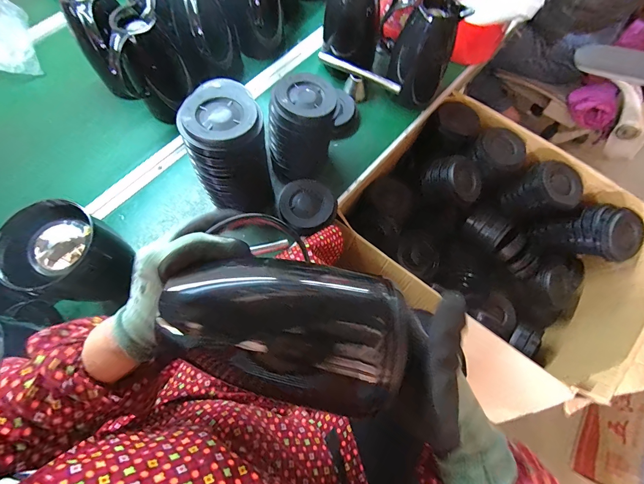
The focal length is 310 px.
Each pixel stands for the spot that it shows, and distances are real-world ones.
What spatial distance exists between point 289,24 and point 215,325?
90.7cm

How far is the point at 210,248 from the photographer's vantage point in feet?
0.937

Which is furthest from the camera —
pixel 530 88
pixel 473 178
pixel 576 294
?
pixel 530 88

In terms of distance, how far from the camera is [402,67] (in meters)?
0.678

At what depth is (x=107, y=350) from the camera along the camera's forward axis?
0.935 feet

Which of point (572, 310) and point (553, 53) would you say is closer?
point (572, 310)

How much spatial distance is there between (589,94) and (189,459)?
4.588 feet

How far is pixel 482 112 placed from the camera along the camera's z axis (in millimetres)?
782

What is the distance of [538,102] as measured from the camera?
45.89 inches

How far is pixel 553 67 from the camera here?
42.74 inches

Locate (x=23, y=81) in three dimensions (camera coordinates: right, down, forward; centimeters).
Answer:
(-72.3, -38.9, 74.8)

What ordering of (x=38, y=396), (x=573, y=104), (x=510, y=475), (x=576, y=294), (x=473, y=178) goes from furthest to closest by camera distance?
1. (x=573, y=104)
2. (x=576, y=294)
3. (x=473, y=178)
4. (x=38, y=396)
5. (x=510, y=475)

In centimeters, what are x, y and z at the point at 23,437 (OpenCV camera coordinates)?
(-25.5, 16.7, 26.5)

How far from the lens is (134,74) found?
2.100ft

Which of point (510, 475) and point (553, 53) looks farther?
point (553, 53)

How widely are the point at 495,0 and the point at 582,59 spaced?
40.8 cm

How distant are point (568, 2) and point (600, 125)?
1.334 feet

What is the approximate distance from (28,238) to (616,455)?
163.3 centimetres

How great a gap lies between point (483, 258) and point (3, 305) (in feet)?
3.131

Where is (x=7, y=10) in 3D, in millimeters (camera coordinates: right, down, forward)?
(-761, -559, 748)

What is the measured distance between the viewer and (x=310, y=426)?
0.414 meters

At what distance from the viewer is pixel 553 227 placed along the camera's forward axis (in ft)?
2.533

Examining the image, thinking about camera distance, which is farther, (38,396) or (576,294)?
(576,294)
